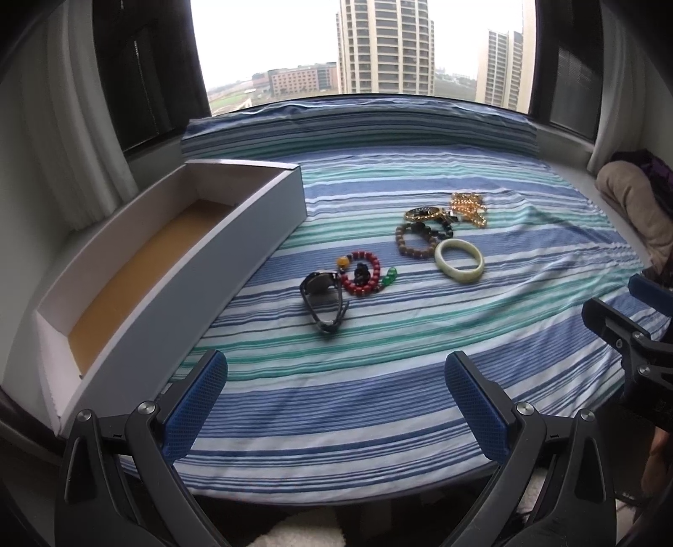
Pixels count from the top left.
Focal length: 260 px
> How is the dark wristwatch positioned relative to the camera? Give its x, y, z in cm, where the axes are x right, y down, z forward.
(-2.2, 0.6, 31.6)
